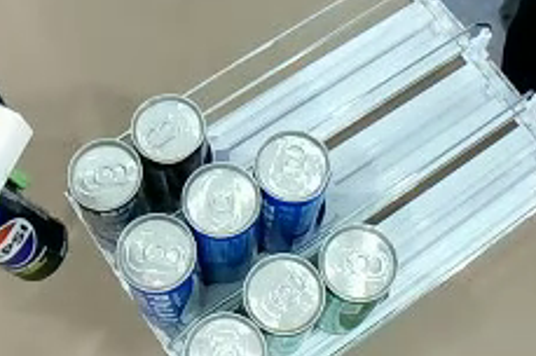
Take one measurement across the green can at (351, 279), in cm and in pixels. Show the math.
True span ≈ 4.3 cm
Opposite edges: (324, 279), (392, 279)
Apparent span = 392 - 324 = 68 px
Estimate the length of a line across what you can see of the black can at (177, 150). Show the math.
True span ≈ 4.6 cm
Opposite edges: (141, 160), (207, 143)
Apparent span = √((207 - 141)² + (160 - 143)²) = 68 px
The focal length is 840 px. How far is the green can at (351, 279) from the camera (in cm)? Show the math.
Distance from the camera = focal length · true span / apparent span = 840 · 4.3 / 68 = 53.1 cm
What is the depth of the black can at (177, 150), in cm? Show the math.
Distance from the camera = focal length · true span / apparent span = 840 · 4.6 / 68 = 56.8 cm
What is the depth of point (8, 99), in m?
0.712
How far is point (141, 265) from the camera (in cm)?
52.6
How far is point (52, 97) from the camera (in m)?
0.714
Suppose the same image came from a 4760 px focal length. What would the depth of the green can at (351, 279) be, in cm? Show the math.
Distance from the camera = focal length · true span / apparent span = 4760 · 4.3 / 68 = 301.0 cm
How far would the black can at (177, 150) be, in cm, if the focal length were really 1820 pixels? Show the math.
Distance from the camera = focal length · true span / apparent span = 1820 · 4.6 / 68 = 123.1 cm
